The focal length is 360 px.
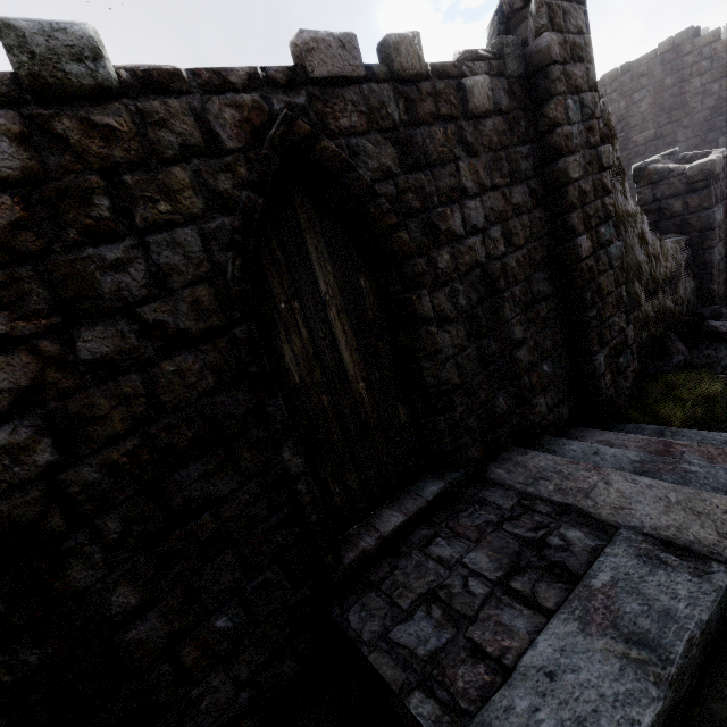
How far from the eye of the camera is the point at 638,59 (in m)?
14.9

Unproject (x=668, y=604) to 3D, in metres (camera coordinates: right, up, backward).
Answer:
(2.25, -1.78, -2.68)

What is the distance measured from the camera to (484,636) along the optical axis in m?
2.93

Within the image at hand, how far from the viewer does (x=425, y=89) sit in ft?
12.5

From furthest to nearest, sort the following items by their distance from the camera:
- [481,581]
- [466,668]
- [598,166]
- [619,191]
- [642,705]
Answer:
1. [619,191]
2. [598,166]
3. [481,581]
4. [466,668]
5. [642,705]

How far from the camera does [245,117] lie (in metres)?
2.81

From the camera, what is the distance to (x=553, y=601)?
9.88ft

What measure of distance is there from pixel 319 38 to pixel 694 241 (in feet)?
31.3

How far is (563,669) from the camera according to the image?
252 centimetres

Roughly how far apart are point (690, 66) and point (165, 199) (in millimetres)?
20634

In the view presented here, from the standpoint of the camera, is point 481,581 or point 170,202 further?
point 481,581

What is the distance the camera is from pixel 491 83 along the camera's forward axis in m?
4.41

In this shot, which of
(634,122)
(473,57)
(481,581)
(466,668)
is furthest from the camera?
(634,122)

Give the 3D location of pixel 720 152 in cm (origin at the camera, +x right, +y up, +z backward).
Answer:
(803, 474, -817)

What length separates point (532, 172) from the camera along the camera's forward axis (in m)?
4.97

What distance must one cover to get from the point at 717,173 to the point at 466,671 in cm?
1062

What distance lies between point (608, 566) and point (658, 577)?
331mm

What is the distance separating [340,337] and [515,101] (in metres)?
3.91

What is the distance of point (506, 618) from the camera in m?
3.00

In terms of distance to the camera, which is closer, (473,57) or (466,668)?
(466,668)

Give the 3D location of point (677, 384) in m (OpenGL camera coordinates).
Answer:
(5.59, -0.37, -6.47)

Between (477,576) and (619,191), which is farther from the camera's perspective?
(619,191)

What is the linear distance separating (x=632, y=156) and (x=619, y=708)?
2087cm
